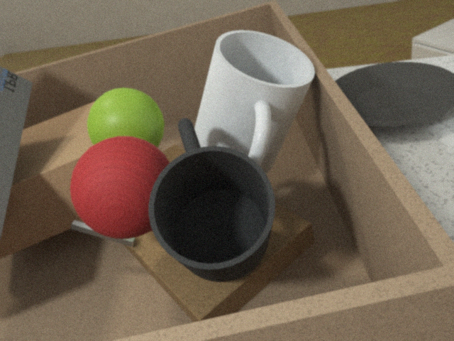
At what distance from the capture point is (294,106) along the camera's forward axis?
29.1cm

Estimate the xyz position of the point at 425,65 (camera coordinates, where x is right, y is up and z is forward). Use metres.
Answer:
(0.231, 0.122, 0.472)

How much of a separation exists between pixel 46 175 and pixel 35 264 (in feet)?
0.33

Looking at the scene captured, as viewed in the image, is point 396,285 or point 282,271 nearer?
point 396,285

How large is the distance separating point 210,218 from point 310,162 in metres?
0.15

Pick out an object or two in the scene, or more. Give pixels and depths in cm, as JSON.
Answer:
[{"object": "plate", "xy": [399, 92], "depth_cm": 46.7}]

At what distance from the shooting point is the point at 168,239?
25.1 centimetres

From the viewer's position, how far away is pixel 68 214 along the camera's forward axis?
0.36 meters

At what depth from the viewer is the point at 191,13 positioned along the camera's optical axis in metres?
3.26

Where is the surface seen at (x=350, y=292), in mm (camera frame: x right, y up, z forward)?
(46, -46, 152)

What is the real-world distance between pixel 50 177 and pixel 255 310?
0.830ft

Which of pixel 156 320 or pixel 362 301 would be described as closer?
pixel 362 301

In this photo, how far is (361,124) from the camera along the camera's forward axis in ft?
0.77

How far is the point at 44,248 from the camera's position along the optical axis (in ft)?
1.32

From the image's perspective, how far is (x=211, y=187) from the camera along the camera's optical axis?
29.9 cm

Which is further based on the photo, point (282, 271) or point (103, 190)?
point (282, 271)

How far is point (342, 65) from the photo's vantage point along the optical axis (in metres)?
2.19

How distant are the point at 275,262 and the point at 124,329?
4.88 inches
